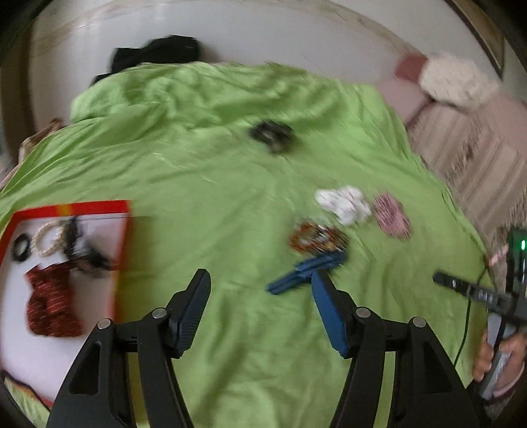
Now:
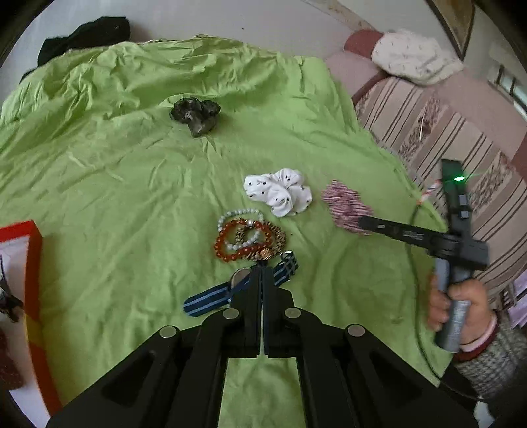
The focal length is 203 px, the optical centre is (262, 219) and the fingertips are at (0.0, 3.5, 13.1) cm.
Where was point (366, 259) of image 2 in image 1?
[410, 266]
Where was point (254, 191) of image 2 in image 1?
[324, 202]
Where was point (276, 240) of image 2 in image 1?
[341, 242]
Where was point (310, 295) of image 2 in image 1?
[364, 288]
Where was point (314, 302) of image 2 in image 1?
[367, 294]
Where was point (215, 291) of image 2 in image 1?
[291, 277]
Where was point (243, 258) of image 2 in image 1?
[315, 252]
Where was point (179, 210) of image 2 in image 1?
[265, 211]
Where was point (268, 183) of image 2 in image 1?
[335, 197]
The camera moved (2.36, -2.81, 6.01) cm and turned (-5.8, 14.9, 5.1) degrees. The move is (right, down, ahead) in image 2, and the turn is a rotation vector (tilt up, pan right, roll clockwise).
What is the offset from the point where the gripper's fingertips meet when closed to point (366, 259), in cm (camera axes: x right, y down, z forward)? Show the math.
Match in image 1: (410, 266)
Lens distortion: too large to triangulate
Depth by eye ≈ 25.7 cm
Right of the camera ≈ 14.8 cm
Down from the camera ≈ 5.7 cm
Offset = (right, down, depth) - fingertips = (14.8, 5.7, 25.7) - (0.0, 3.5, 13.1) = (14.8, 2.2, 12.6) cm
Is that point where the fingertips would close? no
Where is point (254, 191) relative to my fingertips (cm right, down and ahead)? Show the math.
Match in image 1: (324, 202)
Lens distortion: too large to triangulate
Depth by eye ≈ 24.5 cm
Right of the camera = (x - centre x) · depth / focal length = (254 - 262) · 24.5 / 203 = -1.0 cm
Down from the camera = (y - centre y) · depth / focal length = (191 - 219) · 24.5 / 203 = -3.4 cm
Offset = (right, down, depth) - fingertips = (-1.0, -3.4, 24.5) - (0.0, 3.5, 13.1) = (-1.0, -6.9, 11.4) cm
Is that point where the fingertips would close? no
